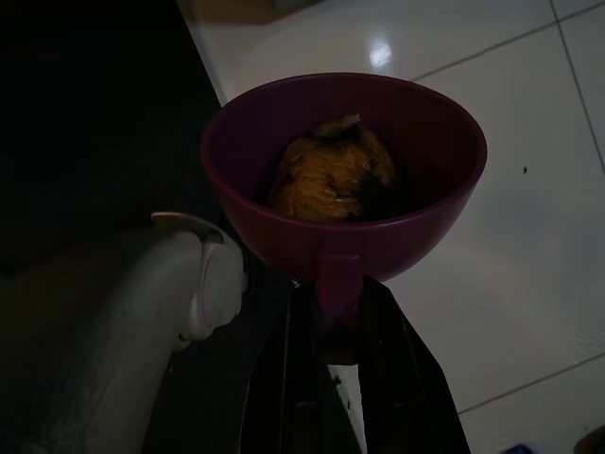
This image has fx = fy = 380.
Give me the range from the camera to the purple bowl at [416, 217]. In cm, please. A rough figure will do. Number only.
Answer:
9
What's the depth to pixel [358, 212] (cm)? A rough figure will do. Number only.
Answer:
14
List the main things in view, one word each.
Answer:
bowl, gripper, floor
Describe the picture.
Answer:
In a dim scene, a gripper holds a purple bowl with a handle, containing a wrinkled orange-brown item with dark patches, above a white tiled floor.
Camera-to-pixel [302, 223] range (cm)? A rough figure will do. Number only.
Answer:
9
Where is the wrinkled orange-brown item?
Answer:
It is in the purple bowl.
